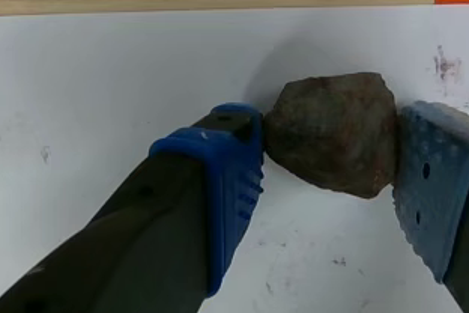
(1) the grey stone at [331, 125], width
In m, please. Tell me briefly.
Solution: Edge to edge, the grey stone at [331, 125] spans 0.029 meters.
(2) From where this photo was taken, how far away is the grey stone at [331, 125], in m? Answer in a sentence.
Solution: From the look of it, the grey stone at [331, 125] is 0.122 meters from the camera.
